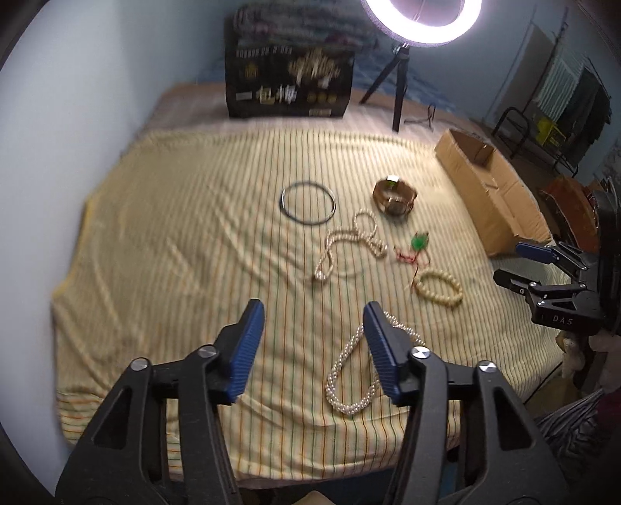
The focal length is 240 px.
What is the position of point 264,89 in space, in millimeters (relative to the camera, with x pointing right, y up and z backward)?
(-83, 278, -359)

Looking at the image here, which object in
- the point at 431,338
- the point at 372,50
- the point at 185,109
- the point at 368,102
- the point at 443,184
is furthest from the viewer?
the point at 372,50

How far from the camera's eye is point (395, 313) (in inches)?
9.35

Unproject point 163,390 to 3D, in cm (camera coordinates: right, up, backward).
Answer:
(-5.0, -4.9, -5.8)

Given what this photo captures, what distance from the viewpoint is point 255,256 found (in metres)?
0.25

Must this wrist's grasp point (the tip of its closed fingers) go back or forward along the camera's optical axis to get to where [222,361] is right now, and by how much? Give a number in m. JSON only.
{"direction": "back", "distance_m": 0.060}

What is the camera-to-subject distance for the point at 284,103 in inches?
15.28

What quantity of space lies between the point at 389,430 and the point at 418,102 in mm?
842

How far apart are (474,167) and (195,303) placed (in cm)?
56.5

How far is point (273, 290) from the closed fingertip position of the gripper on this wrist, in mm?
110

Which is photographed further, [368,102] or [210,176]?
[368,102]

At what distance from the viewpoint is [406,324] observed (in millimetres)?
233

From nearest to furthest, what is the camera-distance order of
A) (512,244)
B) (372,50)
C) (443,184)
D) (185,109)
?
(512,244) < (443,184) < (185,109) < (372,50)

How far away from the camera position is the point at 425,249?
0.936 ft

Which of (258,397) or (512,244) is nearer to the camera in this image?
(258,397)

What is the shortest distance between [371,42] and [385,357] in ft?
4.32

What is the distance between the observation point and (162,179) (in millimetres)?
284

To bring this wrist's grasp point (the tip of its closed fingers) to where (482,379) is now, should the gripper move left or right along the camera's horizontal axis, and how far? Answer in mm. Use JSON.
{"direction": "right", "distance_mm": 57}

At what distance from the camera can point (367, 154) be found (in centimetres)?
37.3

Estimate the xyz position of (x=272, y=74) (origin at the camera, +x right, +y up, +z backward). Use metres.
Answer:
(-0.067, 0.302, -0.341)

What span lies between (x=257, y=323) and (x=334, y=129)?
0.40m

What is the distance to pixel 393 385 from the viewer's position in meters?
0.07

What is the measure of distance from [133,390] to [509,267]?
450 mm

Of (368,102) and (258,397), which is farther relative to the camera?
(368,102)

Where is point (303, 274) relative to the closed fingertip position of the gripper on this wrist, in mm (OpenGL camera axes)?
(-8, 5, -117)

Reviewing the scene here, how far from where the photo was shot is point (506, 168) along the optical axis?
37.2cm

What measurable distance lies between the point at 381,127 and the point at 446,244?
29.3 centimetres
